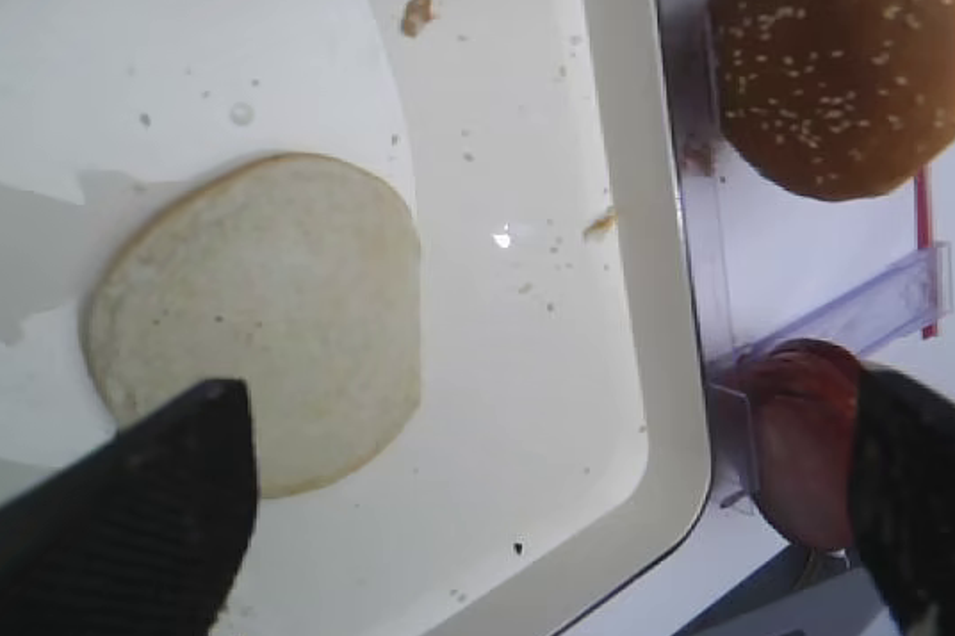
Q1. how far till the fingertips are even with the tray located at <180, 34>
Use m.
A1. The tray located at <180, 34>: 0.114m.

Q2. Which direction and how far sideways to align the fingertips with the tray located at <180, 34>? Use m.
A2. Best guess: 0.089m to the left.

Q3. In the image seen by the wrist camera, must the arm shift upward or downward to aim at the tray located at <180, 34>?
A3. Needs to go up.

